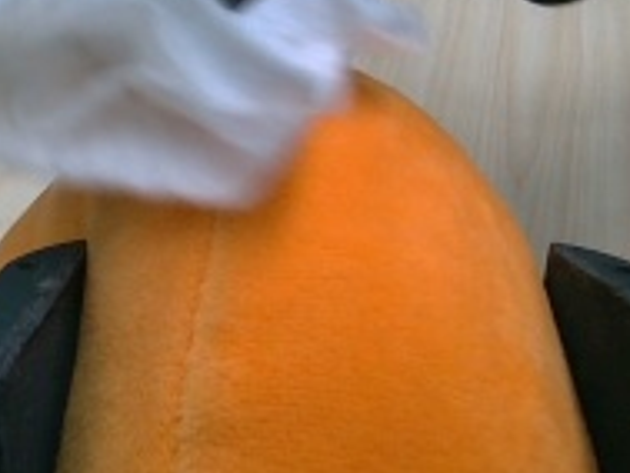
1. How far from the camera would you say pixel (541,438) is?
76 millimetres
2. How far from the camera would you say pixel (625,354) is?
80 millimetres
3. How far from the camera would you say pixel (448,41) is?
337 millimetres
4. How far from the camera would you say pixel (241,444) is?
68 millimetres
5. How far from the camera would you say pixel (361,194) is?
82 millimetres
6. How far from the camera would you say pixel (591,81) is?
319 millimetres
